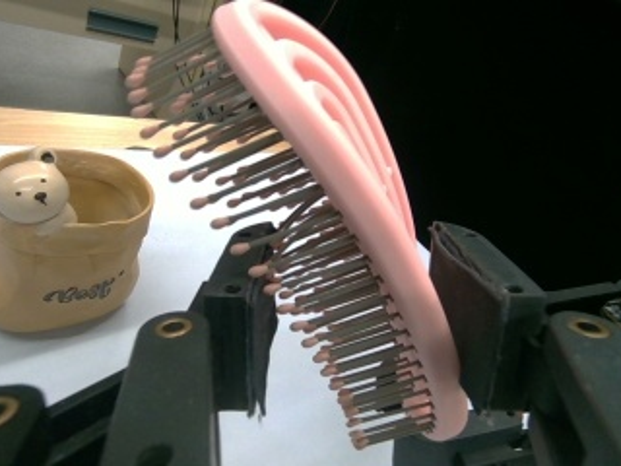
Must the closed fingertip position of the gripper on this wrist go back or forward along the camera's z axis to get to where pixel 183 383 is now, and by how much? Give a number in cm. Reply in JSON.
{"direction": "back", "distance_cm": 5.6}

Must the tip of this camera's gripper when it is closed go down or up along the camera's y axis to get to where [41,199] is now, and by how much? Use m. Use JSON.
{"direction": "up", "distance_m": 0.020}

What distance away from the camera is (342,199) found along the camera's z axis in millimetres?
66

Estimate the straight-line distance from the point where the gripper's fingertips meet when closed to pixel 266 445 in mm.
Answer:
169

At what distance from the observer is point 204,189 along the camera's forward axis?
403 millimetres

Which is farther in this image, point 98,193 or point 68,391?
point 98,193

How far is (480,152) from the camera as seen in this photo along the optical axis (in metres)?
1.137

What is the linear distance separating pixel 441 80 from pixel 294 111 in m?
1.272

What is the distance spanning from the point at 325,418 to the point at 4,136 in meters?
0.354

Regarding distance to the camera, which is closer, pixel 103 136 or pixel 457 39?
pixel 103 136

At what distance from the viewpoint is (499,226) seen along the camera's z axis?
1.121 metres

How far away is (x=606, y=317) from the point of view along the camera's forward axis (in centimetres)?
16.8

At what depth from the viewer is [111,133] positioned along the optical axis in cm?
43.6

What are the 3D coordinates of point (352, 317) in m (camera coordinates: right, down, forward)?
(0.009, 0.018, 0.087)

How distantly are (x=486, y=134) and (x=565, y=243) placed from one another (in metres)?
0.340

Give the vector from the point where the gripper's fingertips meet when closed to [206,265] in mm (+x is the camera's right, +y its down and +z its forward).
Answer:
(-90, 18, 212)

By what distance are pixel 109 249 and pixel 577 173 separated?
104.7cm

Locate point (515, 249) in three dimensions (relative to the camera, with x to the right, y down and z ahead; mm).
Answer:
(535, 43, 1098)

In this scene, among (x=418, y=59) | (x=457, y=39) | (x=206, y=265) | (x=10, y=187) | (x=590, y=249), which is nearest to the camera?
(x=10, y=187)

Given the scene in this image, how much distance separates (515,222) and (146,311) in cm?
104.2

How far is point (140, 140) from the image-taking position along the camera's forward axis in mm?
446

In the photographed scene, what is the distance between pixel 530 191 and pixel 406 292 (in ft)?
3.666

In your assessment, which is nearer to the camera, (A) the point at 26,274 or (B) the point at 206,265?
(A) the point at 26,274

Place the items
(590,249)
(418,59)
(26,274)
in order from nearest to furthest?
1. (26,274)
2. (590,249)
3. (418,59)

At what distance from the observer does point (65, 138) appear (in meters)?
0.394

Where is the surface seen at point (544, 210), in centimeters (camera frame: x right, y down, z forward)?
(57.4, -5.5, 103.0)

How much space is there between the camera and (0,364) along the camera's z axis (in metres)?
0.206
